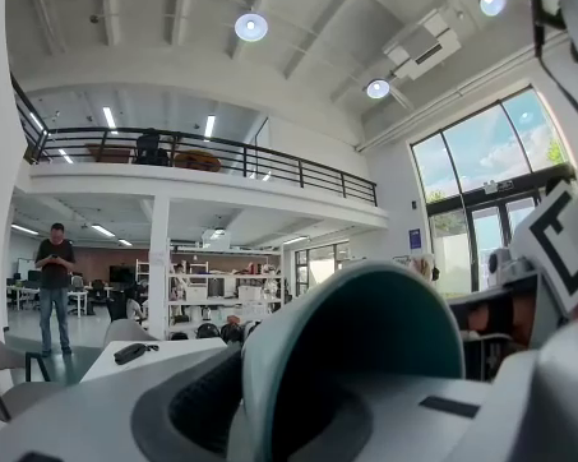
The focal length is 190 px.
Query: Tell me the distance from the viewpoint to the surface at (x=402, y=139).
Result: 491 cm
Query: Which is closer: the surface at (x=369, y=170), the surface at (x=185, y=75)?
Result: The surface at (x=185, y=75)
Query: The surface at (x=354, y=134) from the surface at (x=155, y=351), distance?
Result: 656 cm
Query: Camera distance of the surface at (x=354, y=134)?
Result: 558 cm
